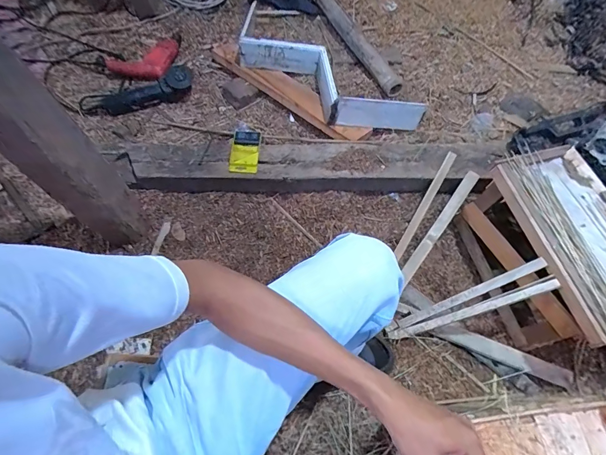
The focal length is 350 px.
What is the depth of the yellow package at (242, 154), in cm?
94.3
